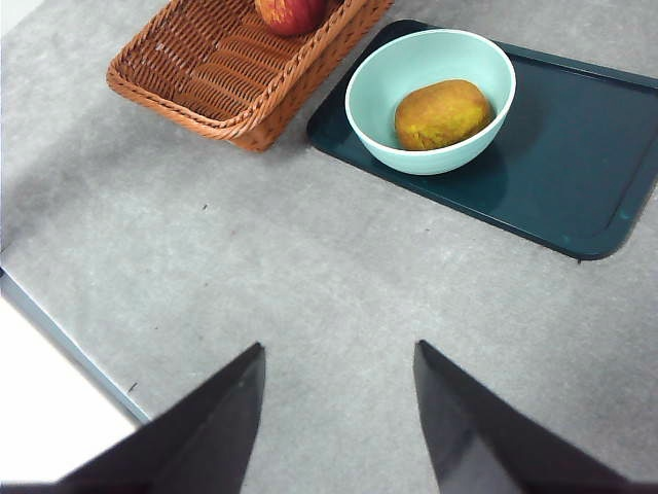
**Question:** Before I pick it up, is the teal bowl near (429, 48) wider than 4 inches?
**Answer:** Yes

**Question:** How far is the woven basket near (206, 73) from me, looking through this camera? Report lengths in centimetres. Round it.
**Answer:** About 49 centimetres.

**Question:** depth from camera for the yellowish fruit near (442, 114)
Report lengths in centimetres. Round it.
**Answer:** Roughly 34 centimetres from the viewpoint.

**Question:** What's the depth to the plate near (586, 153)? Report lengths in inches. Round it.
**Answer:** It's 13 inches away.

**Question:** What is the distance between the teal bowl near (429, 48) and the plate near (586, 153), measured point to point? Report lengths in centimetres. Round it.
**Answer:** Looks like 14 centimetres.

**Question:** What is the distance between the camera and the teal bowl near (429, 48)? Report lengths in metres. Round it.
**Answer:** The depth is 0.37 metres.

